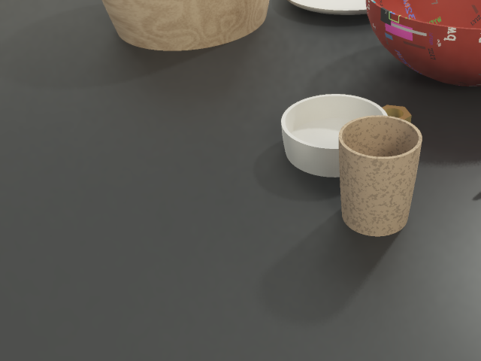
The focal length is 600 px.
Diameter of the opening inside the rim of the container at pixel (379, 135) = 3.5 cm
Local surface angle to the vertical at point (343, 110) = 5 degrees
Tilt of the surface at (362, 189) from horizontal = 87 degrees
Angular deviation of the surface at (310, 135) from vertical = 90 degrees
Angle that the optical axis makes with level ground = 36 degrees
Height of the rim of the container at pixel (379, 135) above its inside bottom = 4.4 cm
